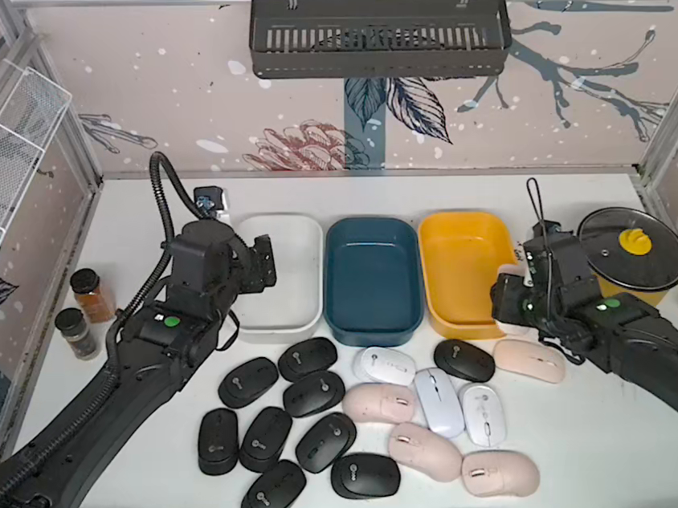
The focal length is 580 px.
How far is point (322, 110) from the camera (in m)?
1.174
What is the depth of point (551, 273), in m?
0.668
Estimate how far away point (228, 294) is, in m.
0.685
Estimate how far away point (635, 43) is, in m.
1.053
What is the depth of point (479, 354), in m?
0.952
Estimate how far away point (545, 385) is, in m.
0.926
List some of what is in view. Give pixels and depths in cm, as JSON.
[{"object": "black mouse", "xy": [316, 392], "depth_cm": 89.6}, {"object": "teal storage box", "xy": [373, 268], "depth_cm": 107.6}, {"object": "glass pot lid yellow knob", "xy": [635, 249], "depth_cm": 92.5}, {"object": "black mouse top", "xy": [308, 357], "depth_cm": 94.0}, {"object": "black mouse", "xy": [267, 428], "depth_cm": 87.0}, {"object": "black mouse near boxes", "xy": [455, 357], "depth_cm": 92.8}]
